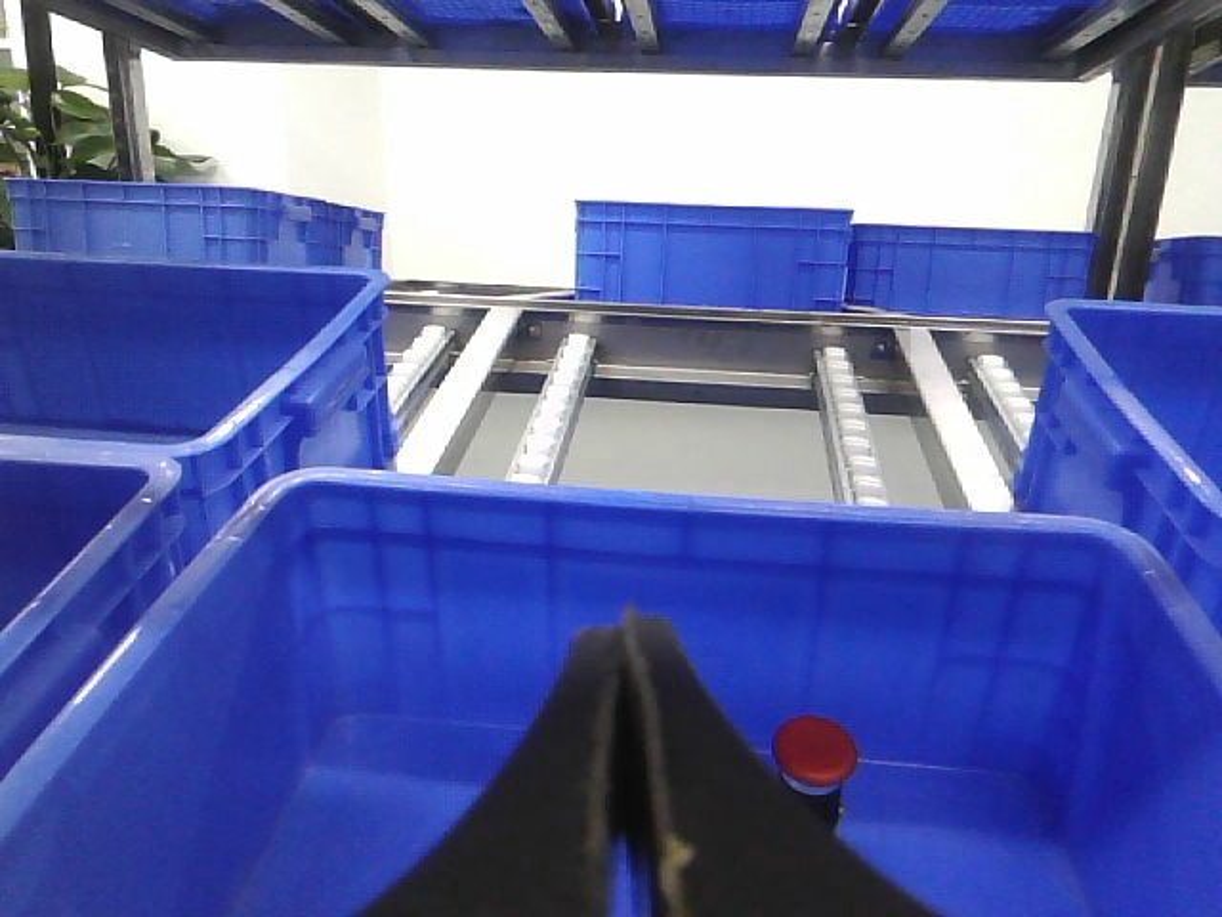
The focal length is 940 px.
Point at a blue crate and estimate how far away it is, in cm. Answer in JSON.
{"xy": [642, 253], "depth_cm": 149.7}
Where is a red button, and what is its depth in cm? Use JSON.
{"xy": [812, 746], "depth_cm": 44.2}
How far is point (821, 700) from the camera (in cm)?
51.2
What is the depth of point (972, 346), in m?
1.102
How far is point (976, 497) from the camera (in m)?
0.757
